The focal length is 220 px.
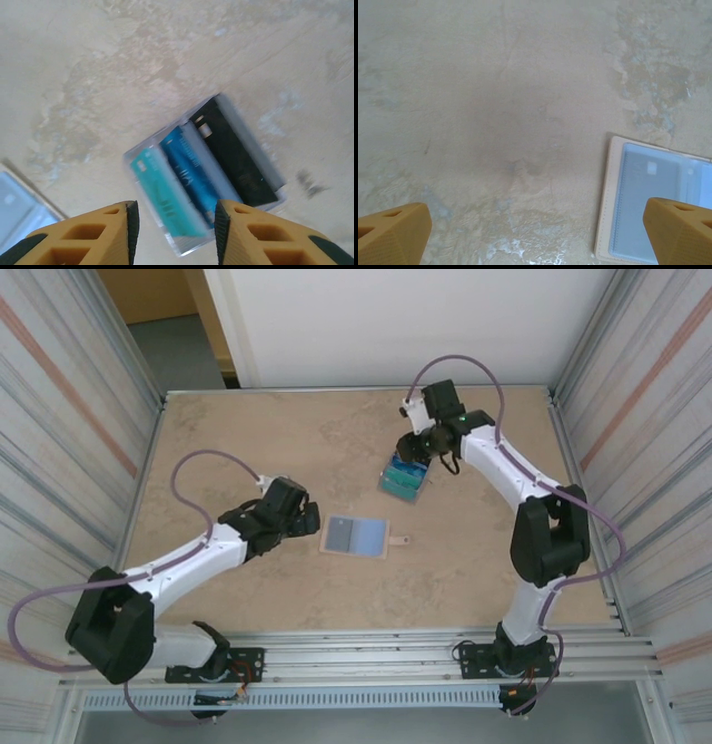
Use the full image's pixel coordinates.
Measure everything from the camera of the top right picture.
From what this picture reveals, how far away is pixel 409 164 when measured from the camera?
7.06 inches

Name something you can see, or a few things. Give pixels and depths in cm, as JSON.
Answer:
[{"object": "card holder", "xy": [635, 194], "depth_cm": 19.2}]

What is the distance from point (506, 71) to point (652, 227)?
16.9 centimetres

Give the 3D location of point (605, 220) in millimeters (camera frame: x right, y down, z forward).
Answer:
(63, 77, 185)

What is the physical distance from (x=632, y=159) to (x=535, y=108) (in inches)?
4.00

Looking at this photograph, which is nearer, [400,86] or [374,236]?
[374,236]

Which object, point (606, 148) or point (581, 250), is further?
point (606, 148)

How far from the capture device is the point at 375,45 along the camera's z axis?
0.646 ft

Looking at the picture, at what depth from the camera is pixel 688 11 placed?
24.2 centimetres

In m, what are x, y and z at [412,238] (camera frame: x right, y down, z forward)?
(-0.047, 0.042, 0.083)

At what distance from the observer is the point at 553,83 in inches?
8.16

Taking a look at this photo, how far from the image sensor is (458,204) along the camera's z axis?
177mm

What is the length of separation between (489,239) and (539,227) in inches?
1.66

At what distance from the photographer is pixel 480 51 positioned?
8.12 inches

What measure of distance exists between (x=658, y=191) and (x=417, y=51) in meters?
0.257

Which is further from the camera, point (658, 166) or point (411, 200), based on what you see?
point (658, 166)

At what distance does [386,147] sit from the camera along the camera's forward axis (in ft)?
0.592

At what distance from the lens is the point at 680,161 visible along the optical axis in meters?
0.203
